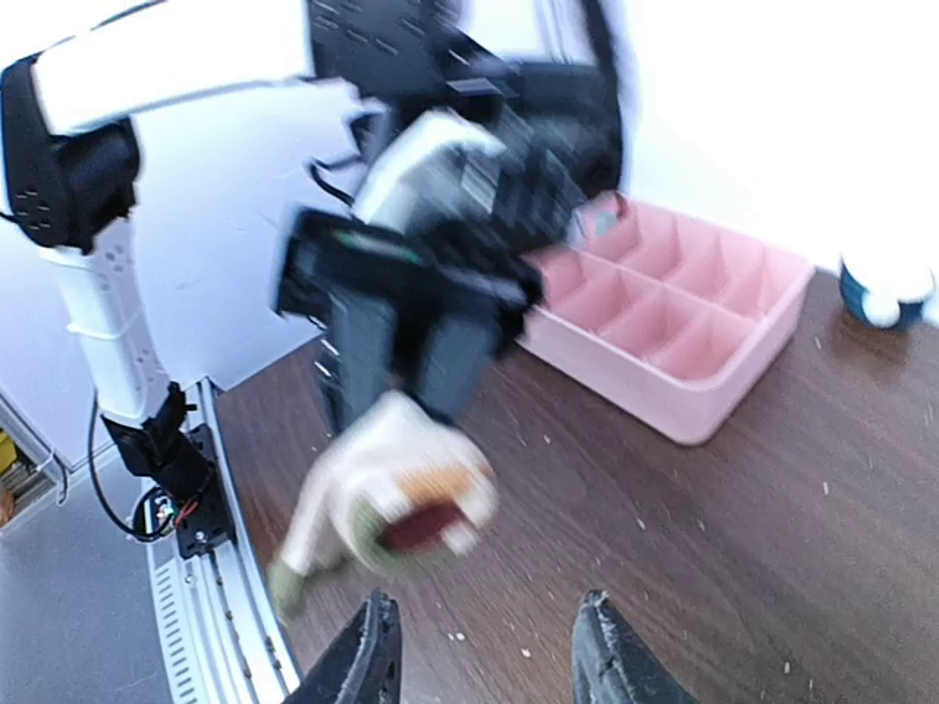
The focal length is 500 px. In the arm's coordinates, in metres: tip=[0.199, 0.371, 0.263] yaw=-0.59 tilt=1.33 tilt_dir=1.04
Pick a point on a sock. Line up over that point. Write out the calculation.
Sock: pixel (395, 505)
Going straight down, the gripper lands: below the image
Error right in the image ≈ -0.018 m
Error up in the image ≈ 0.023 m
Image right, in the arm's axes = (cos(yaw), sin(yaw)) = (cos(-0.59), sin(-0.59)) = (0.831, -0.556)
Image up, in the arm's axes = (-sin(yaw), cos(yaw)) = (0.556, 0.831)
Move = error right × image right + error up × image up = -0.018 × (0.831, -0.556) + 0.023 × (0.556, 0.831) = (-0.002, 0.029) m
Target = tip + move = (0.199, 0.371) + (-0.002, 0.029) = (0.197, 0.400) m
Length of the move = √((-0.002)² + 0.029²) = 0.029 m
Lined up to begin with (within 0.02 m)? 0.029 ≥ 0.02, so no
